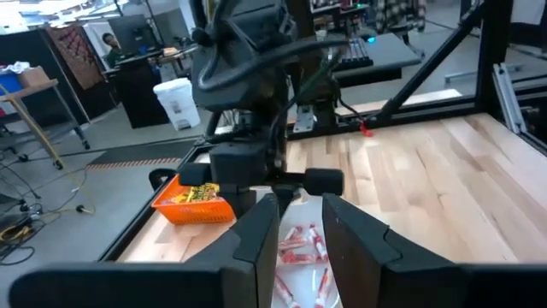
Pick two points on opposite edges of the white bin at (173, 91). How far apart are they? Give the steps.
True size ≈ 62.2 cm
Edges: (170, 81), (182, 128)
Size in pixels = √((182 − 170)² + (128 − 81)²) = 49 px
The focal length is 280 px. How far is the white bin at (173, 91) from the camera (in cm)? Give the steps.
Depth = focal length × true size / size in pixels = 280 × 62.2 / 49 = 355.4 cm
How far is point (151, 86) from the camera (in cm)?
388.0
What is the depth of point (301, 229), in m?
0.43
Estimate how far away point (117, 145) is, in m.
3.77
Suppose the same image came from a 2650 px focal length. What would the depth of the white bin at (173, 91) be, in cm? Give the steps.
Depth = focal length × true size / size in pixels = 2650 × 62.2 / 49 = 3363.9 cm
